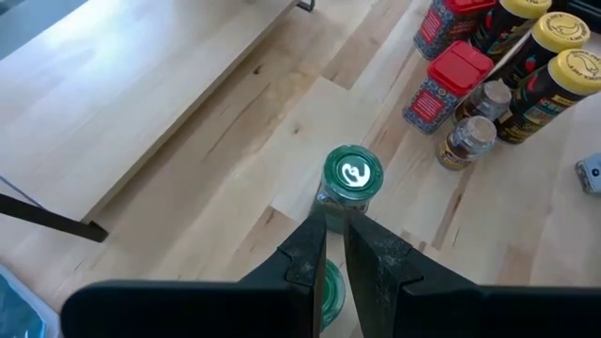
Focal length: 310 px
Q: When the green-lidded jar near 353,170 is moved to the red paprika tin near 460,69, is the motion up or down in the image?
A: up
Q: Is the red paprika tin near 460,69 thinner than 8.7 cm in width?
A: yes
Q: For the green-lidded jar to end up at the red paprika tin near 460,69, does it shift right or left?
A: right
